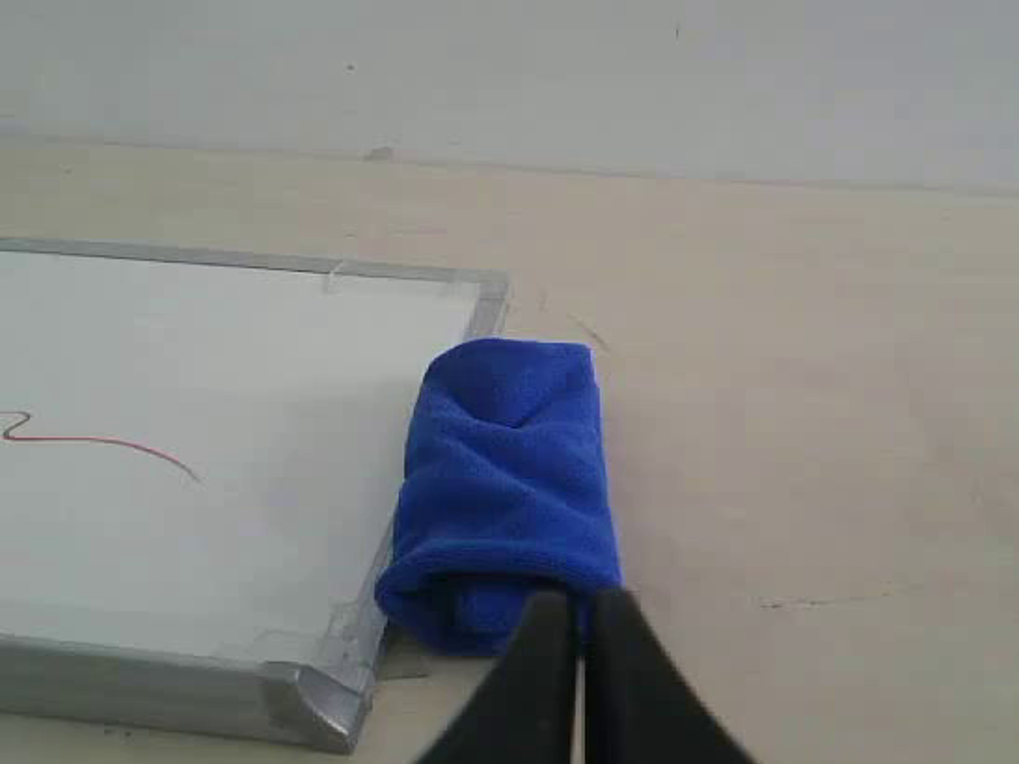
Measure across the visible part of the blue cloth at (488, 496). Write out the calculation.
Physical span ≈ 7.9 cm
Edge pixels: (398, 508), (607, 482)
Span in the image = √((607 − 398)² + (508 − 482)²) = 211 px
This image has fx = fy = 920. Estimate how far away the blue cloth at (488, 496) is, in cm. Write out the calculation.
Depth = focal length × physical span / span in the image = 920 × 7.9 / 211 = 34.4 cm
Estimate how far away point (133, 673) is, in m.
0.306
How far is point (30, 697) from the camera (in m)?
0.309
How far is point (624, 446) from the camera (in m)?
0.421
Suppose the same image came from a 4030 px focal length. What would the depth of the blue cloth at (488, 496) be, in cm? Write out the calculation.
Depth = focal length × physical span / span in the image = 4030 × 7.9 / 211 = 150.9 cm
